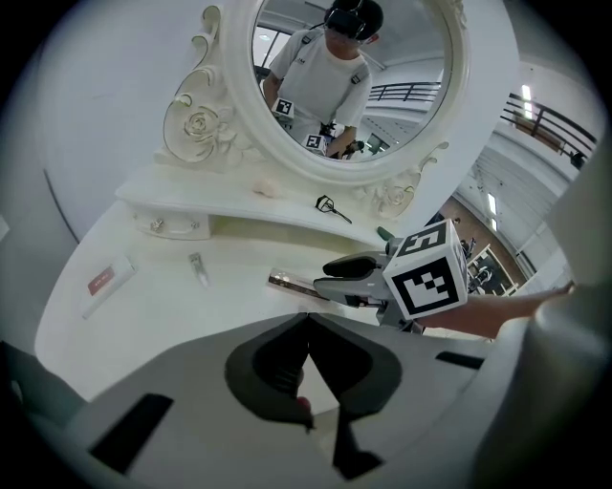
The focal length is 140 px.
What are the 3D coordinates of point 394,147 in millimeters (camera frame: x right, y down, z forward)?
(236, -259, 309)

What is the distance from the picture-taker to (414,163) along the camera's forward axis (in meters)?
0.31

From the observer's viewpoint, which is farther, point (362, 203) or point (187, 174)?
point (362, 203)

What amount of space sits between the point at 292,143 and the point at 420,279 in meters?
0.30

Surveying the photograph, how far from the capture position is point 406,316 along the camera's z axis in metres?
0.12

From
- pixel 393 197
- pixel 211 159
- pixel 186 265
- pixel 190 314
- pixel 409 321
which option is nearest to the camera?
pixel 409 321

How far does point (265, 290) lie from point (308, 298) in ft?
0.26

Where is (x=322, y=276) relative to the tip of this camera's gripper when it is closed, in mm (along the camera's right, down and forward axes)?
(28, 18, 201)

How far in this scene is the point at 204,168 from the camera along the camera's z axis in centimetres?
24.4

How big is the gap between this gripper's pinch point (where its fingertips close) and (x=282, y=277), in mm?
145

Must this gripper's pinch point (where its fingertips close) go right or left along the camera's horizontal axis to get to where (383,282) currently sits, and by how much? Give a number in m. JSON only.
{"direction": "right", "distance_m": 0.083}

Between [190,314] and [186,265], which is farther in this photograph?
[186,265]

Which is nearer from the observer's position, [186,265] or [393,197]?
[186,265]

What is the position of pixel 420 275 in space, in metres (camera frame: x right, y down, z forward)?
(0.099, 0.027, 0.105)

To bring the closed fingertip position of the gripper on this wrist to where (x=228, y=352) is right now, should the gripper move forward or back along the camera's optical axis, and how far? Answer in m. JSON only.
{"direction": "back", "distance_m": 0.057}

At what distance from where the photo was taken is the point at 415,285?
10.9 cm

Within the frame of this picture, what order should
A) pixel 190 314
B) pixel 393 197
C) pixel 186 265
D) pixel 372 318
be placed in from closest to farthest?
pixel 190 314, pixel 186 265, pixel 372 318, pixel 393 197

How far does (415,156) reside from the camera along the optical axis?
0.29m

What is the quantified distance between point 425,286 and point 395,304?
0.140 ft

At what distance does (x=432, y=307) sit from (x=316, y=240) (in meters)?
0.31

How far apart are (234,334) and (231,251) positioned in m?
0.22

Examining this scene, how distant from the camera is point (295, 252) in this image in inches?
13.00

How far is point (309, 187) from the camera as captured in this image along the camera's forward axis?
32.6 cm

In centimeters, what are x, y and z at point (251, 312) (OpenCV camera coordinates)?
(-8.3, 10.6, 20.2)

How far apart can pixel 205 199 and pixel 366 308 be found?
0.38 meters

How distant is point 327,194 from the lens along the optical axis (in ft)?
1.16

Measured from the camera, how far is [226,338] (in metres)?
0.06
